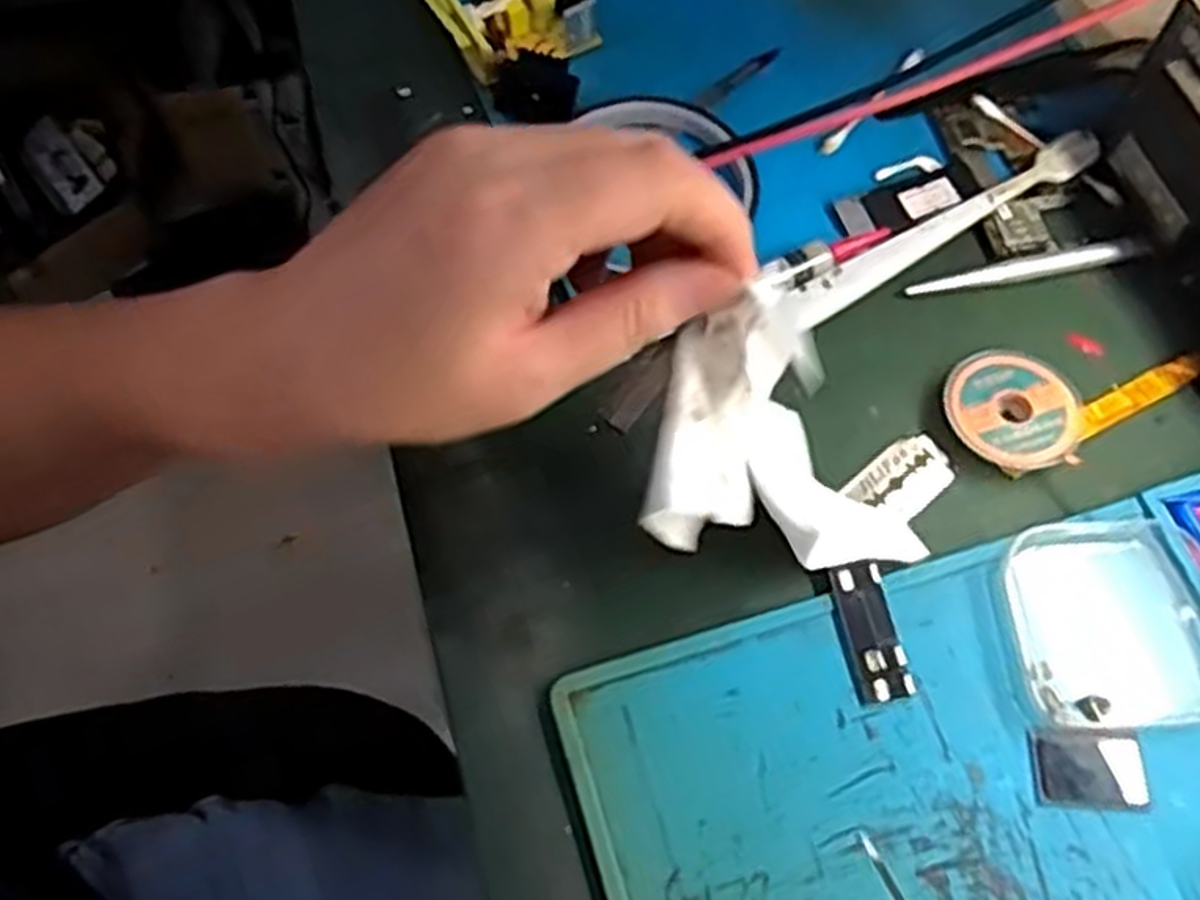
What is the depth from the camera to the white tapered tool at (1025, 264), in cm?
39.9
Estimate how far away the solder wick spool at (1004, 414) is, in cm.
36.6
